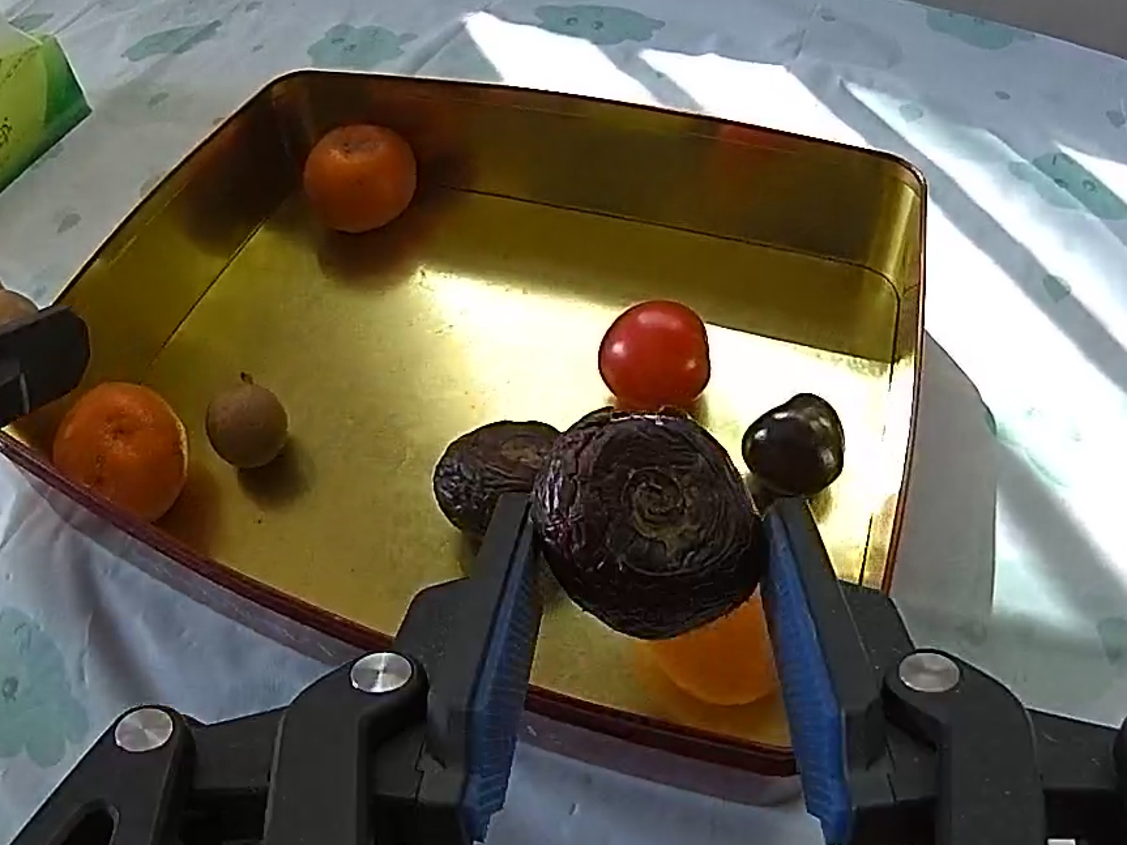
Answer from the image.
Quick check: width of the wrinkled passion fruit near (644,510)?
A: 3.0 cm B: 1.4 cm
A

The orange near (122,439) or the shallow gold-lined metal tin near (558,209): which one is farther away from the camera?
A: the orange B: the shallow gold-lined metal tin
B

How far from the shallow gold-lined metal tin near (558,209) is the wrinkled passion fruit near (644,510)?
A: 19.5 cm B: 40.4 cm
A

